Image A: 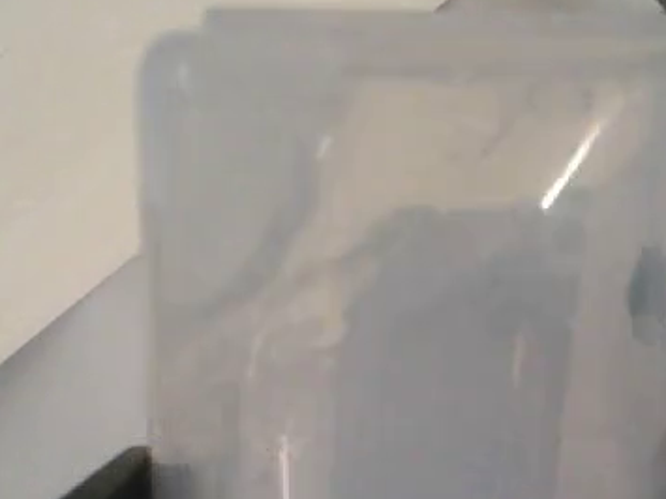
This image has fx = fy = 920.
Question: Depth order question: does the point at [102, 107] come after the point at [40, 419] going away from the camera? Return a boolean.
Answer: False

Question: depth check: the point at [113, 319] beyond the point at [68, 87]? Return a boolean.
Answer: True

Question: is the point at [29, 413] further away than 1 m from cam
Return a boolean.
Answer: False

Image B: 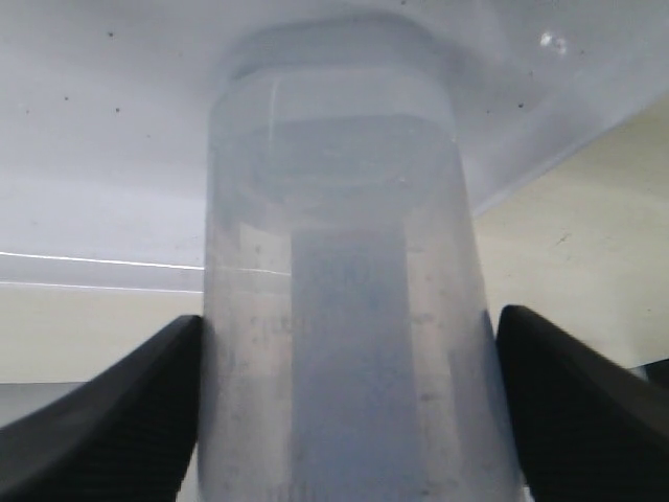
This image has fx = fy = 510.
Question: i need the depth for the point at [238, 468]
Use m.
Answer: Looks like 0.093 m.

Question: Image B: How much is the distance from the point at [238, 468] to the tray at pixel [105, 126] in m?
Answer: Looks like 0.103 m.

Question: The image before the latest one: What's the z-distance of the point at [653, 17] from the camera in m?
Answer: Its depth is about 0.603 m.

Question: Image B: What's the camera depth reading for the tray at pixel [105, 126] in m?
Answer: The tray at pixel [105, 126] sits about 0.149 m away.

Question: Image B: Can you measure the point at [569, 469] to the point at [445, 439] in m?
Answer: Somewhere around 0.020 m.

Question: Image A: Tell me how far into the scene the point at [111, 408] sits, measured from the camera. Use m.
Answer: The camera is 0.528 m from the point at [111, 408].

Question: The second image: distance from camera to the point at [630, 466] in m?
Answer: Approximately 0.067 m.

